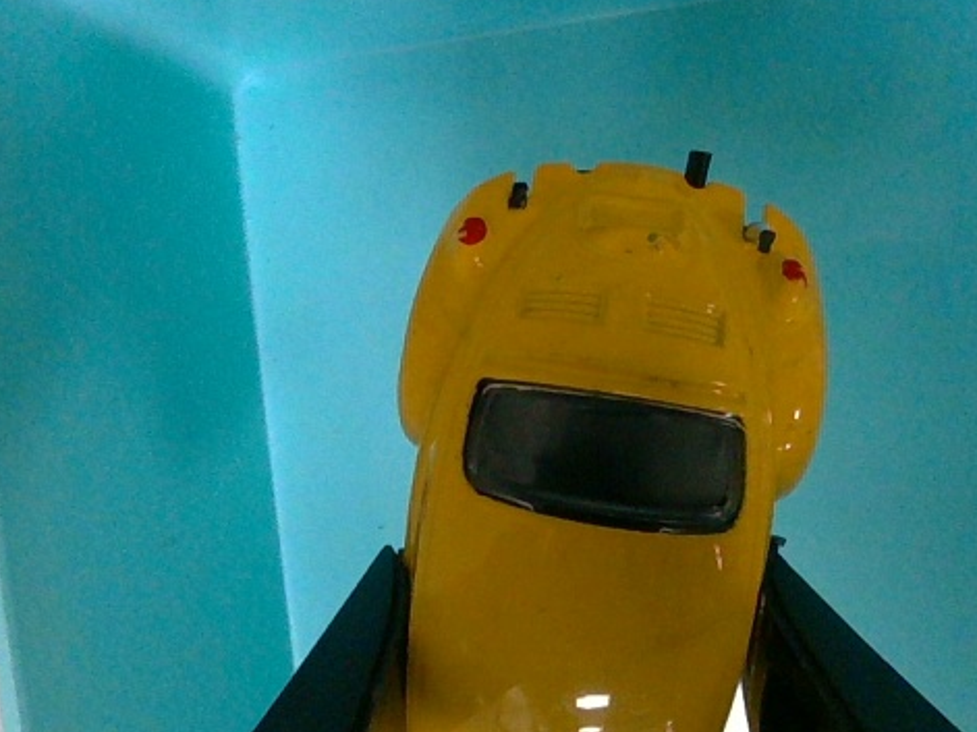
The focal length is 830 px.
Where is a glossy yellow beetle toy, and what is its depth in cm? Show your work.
Position in the image: (615, 361)
Edge pixels: (411, 508), (772, 508)
Size in the image = 772 − 411 = 361 px
Actual size ≈ 3.6 cm
Depth = focal length × actual size / size in the image = 830 × 3.6 / 361 = 8.3 cm
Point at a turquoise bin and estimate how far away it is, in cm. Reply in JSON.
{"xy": [218, 92], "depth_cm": 23.4}
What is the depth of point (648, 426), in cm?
7.9
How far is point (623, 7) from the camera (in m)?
0.211
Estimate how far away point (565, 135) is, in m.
0.226
